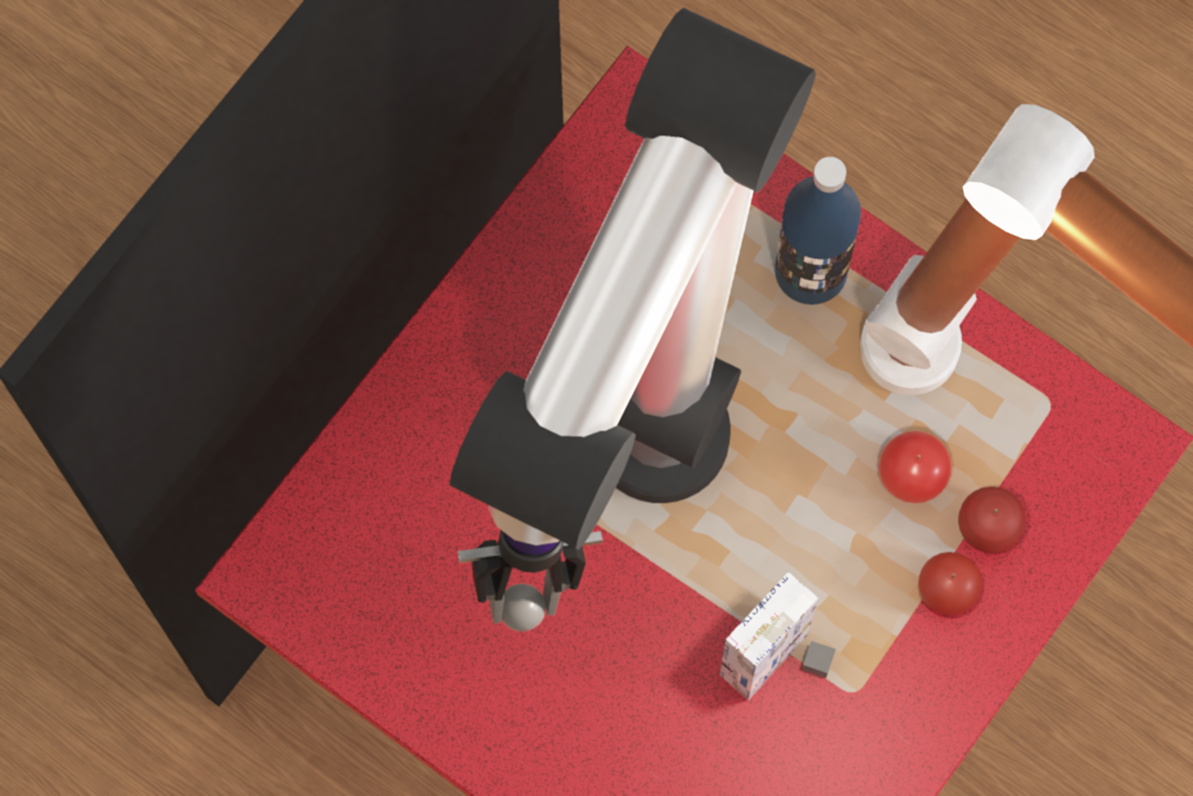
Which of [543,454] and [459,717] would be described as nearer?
[543,454]

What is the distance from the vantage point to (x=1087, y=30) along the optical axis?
4.46 metres

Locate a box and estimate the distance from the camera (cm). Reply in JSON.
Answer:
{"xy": [768, 636], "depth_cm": 309.3}

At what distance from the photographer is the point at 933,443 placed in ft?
10.71

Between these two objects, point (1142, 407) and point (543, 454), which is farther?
point (1142, 407)

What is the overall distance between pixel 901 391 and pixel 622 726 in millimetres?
448

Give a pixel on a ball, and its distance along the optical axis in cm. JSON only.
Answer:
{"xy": [523, 607], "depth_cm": 288.9}

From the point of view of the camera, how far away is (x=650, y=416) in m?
3.12

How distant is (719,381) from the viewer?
3.12m

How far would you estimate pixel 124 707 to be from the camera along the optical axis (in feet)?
13.81

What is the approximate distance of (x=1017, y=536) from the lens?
128.19 inches

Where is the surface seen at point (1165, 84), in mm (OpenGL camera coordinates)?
(776, 428, -4437)

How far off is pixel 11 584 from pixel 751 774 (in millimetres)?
1376

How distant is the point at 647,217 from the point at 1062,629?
1.79 metres

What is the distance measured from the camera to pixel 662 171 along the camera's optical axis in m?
2.59

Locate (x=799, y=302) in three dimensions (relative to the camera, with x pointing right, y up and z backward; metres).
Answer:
(0.210, 0.099, -3.370)

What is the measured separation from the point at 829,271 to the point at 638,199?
27.57 inches

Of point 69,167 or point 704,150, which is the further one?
point 69,167

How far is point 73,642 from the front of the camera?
13.884ft
